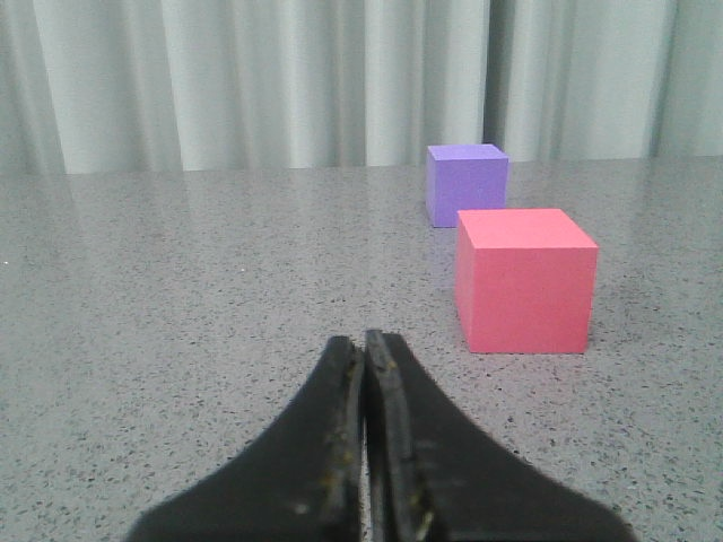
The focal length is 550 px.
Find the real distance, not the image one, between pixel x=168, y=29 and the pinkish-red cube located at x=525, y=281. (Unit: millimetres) Approximately 539 millimetres.
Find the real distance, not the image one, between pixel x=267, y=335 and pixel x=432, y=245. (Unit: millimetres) Approximately 175 millimetres.
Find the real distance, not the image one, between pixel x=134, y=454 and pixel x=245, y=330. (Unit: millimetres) Approximately 104 millimetres.
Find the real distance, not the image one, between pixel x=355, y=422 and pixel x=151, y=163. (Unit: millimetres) Approximately 713 millimetres.
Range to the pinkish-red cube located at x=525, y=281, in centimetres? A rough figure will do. The depth is 28 centimetres.
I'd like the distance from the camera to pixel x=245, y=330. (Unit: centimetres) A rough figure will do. Around 33 centimetres.
